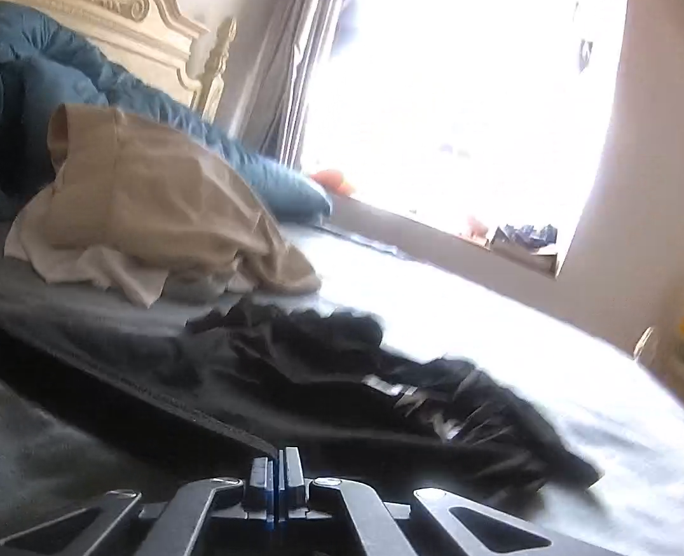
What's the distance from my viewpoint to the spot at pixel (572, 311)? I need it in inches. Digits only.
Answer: 85.2
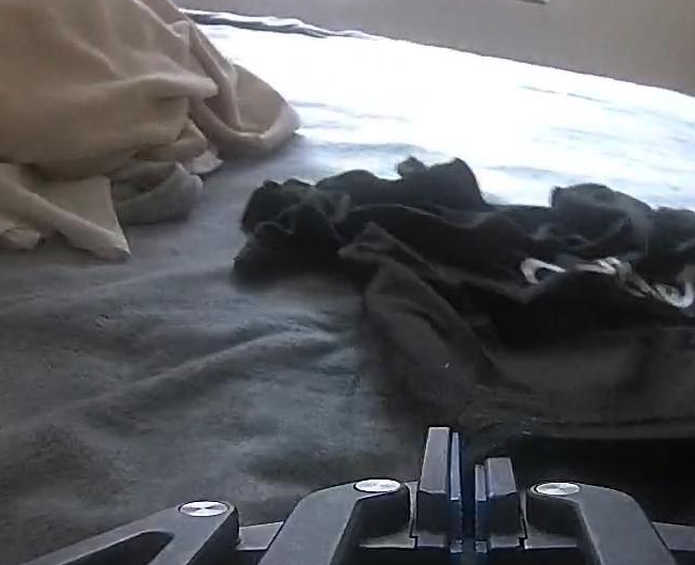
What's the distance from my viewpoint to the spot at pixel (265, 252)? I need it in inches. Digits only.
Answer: 18.4
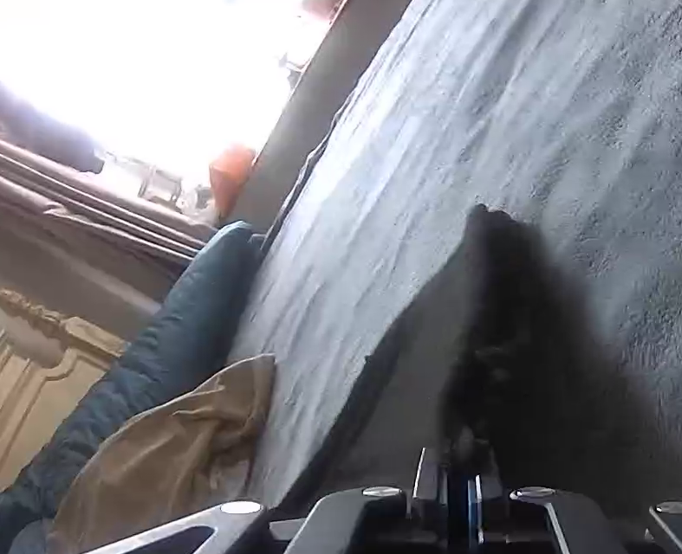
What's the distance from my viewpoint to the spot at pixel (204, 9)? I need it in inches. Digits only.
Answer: 100.8
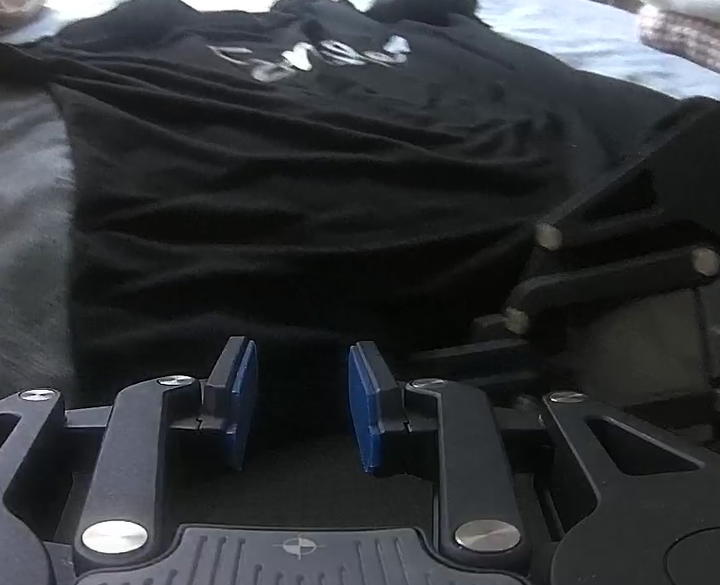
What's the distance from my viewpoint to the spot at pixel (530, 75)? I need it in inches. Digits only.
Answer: 17.5
